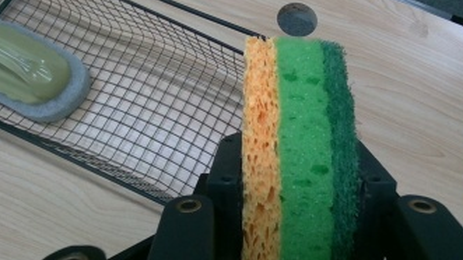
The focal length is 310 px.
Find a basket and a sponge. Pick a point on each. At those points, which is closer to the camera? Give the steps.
Basket: at (158, 112), depth ≈ 32.6 cm
Sponge: at (298, 127), depth ≈ 7.1 cm
Depths: 7.1 < 32.6
Answer: sponge
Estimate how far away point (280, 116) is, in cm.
7.2
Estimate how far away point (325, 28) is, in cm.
37.1
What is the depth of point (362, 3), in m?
0.386
